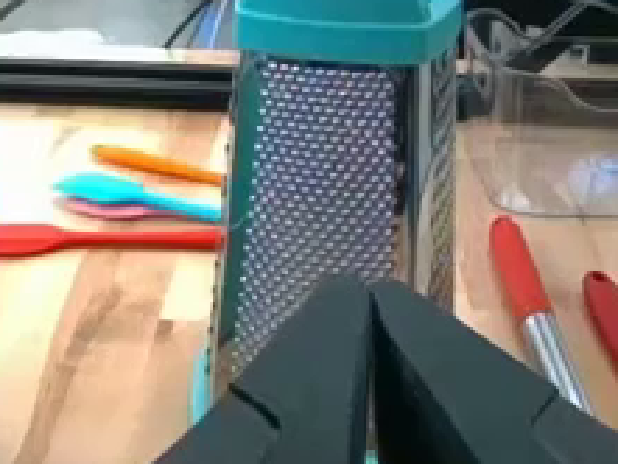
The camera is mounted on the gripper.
In terms of distance from the camera, does the point at 560,74 exceed the point at 418,116? Write 1 for yes and 0 for no. -> 1
Has the point at 334,426 got more than 5 centimeters of space between it and the camera? Write 1 for yes and 0 for no. -> 1
What depth does the camera see the point at 23,107 at? -> approx. 71.2 centimeters
Could you work out the distance between the point at 418,116 and the point at 334,261? -> approx. 6.1 centimeters
